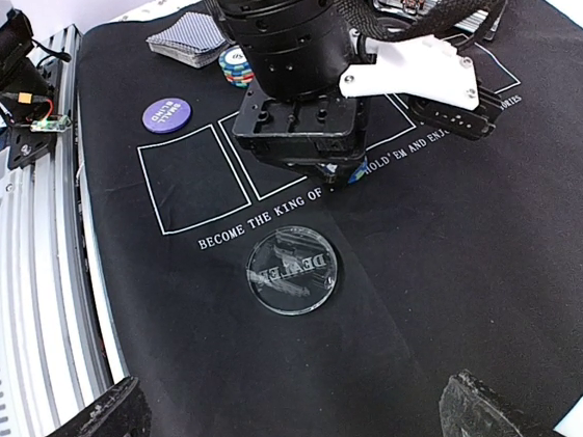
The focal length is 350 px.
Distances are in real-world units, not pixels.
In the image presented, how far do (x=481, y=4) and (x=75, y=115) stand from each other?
418 mm

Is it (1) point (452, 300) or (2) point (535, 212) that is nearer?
(1) point (452, 300)

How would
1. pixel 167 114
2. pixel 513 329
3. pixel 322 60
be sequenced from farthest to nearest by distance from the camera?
pixel 167 114, pixel 513 329, pixel 322 60

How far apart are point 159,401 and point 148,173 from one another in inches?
6.96

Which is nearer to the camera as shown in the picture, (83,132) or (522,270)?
(522,270)

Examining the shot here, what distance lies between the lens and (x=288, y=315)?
22.3 cm

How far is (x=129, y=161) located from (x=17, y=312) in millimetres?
173

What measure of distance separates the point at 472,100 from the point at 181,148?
232 mm

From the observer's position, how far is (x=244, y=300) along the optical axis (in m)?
0.229

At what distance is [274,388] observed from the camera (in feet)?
0.662

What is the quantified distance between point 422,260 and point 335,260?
61mm

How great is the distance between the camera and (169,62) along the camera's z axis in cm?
35.5

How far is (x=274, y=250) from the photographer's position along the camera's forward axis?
24.4 centimetres

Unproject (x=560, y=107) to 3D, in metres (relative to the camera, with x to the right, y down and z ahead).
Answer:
(0.283, -0.117, 0.285)

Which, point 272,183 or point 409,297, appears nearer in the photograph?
point 409,297

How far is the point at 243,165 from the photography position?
0.282m

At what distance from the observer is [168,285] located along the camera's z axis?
229mm

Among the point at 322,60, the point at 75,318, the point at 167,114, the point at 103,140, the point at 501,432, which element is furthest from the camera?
the point at 167,114

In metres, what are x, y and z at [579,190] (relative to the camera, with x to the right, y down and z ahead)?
(0.256, -0.025, 0.242)

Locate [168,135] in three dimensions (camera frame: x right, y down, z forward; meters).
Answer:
(-0.111, -0.075, 0.301)

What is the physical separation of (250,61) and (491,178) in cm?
20.9

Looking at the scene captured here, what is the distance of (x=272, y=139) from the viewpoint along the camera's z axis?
0.586ft

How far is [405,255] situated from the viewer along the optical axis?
0.235 meters
